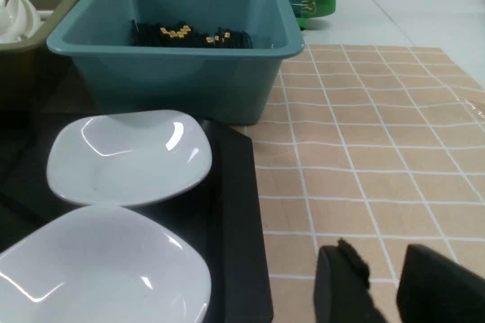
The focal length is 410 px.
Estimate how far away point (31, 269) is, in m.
0.26
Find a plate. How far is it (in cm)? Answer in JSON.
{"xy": [131, 158], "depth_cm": 37.3}
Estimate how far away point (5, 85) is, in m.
0.40
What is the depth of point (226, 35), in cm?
57.7
